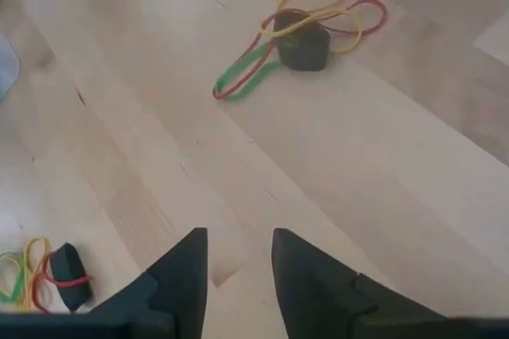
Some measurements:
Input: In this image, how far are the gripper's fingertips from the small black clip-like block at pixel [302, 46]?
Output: 19.4 centimetres
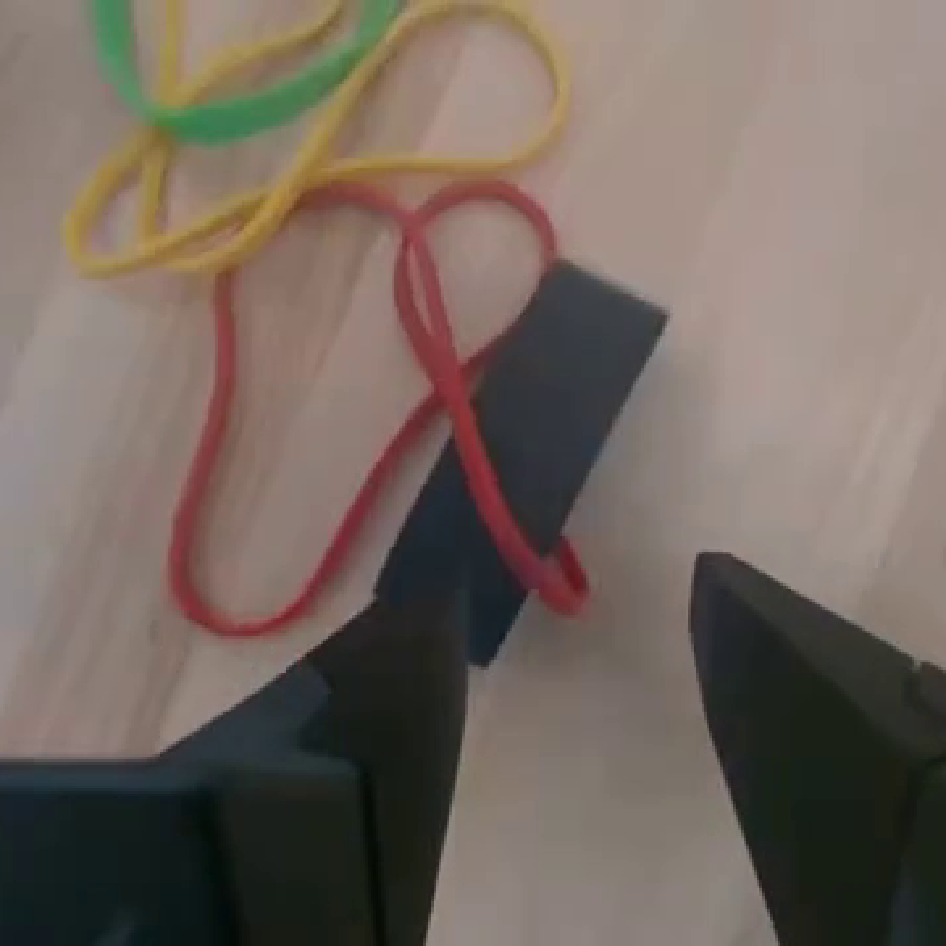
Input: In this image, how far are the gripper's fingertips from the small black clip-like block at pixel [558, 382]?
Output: 3.2 centimetres
